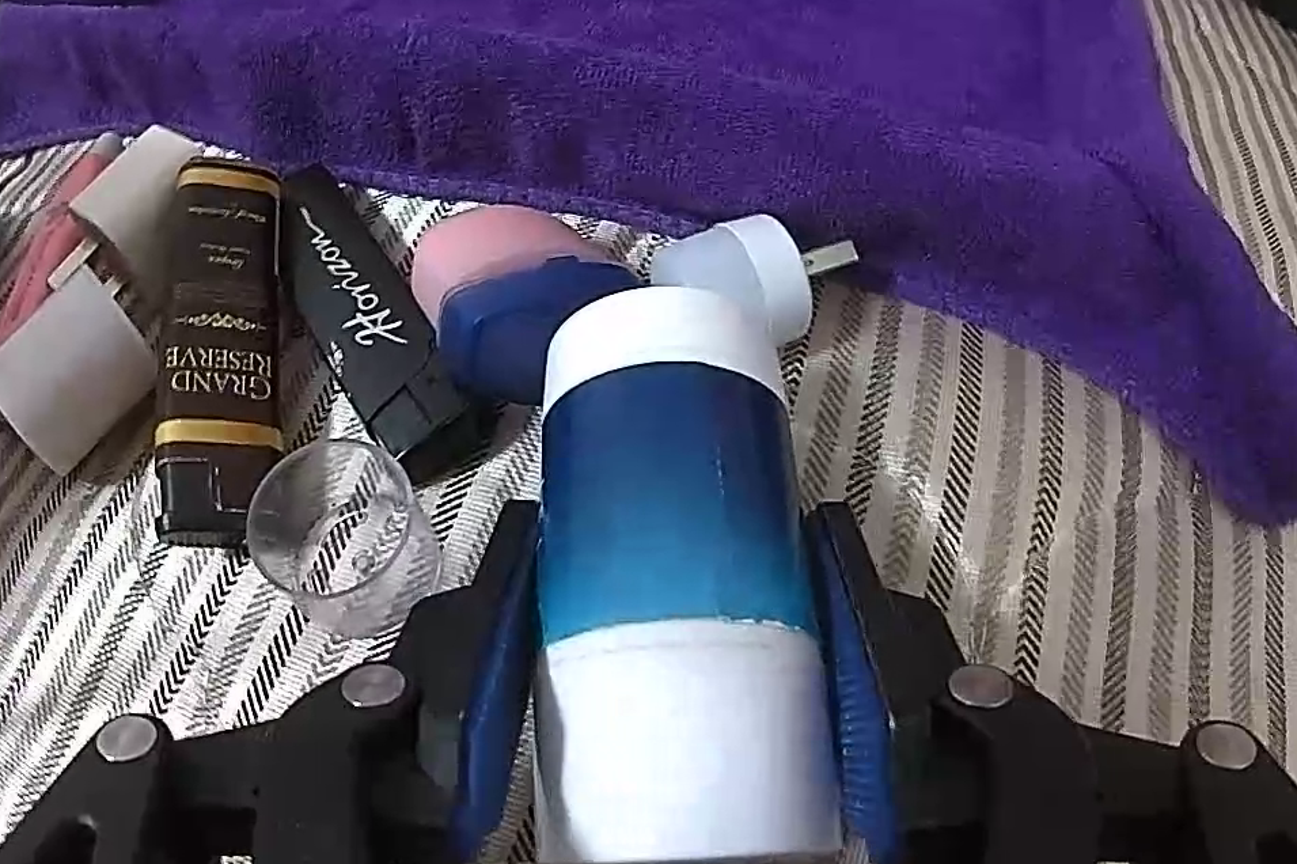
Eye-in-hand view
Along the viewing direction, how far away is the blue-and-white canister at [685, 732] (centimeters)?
7.7 cm
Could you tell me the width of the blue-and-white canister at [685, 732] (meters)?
0.031 m
